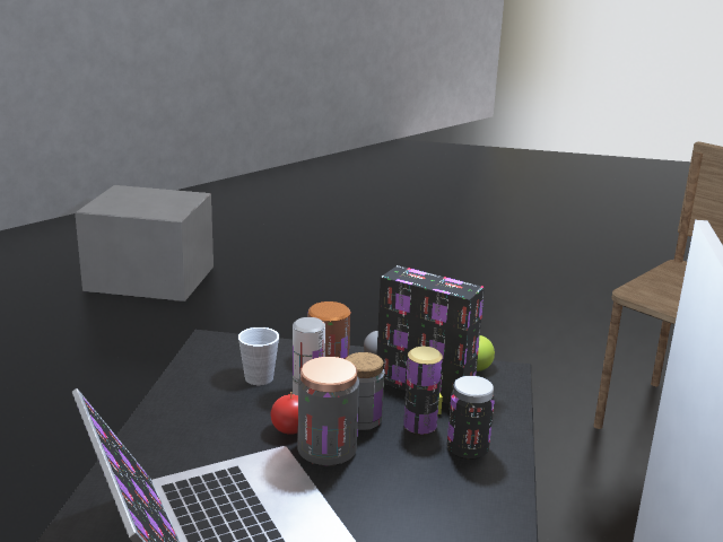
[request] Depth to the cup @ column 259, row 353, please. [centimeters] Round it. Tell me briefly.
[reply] It's 147cm away.
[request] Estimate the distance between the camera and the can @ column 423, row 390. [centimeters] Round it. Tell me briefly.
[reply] I'd say 134cm.
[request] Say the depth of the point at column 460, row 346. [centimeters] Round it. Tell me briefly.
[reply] 142cm or so.
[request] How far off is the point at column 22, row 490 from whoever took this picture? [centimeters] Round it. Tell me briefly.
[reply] 237cm from the camera.
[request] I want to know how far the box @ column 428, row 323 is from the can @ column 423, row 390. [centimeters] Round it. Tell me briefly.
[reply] I'd say 13cm.
